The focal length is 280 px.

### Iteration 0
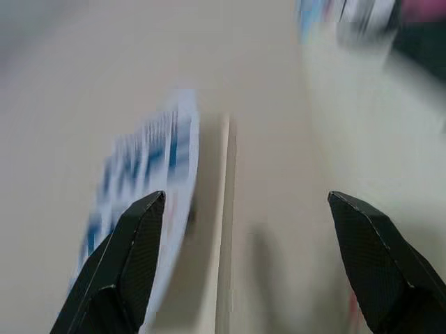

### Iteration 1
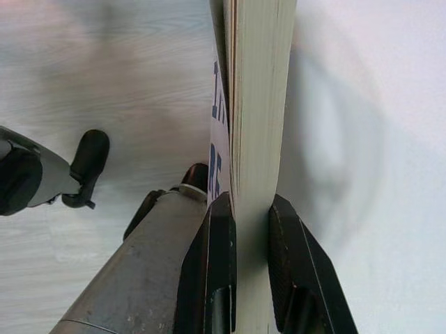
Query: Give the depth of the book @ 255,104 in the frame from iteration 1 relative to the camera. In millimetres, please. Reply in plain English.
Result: Roughly 82 millimeters.
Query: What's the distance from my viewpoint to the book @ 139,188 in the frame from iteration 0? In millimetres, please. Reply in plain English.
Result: That's 203 millimeters.
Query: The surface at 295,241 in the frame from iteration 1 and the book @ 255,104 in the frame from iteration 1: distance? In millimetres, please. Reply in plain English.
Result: Approximately 40 millimeters.
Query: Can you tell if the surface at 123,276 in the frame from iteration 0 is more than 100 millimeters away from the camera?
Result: no
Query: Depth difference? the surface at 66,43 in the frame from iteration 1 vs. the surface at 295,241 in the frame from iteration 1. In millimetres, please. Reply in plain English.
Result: It's 548 millimeters farther away.
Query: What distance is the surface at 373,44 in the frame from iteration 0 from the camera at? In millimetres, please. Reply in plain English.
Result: Its depth is about 206 millimeters.
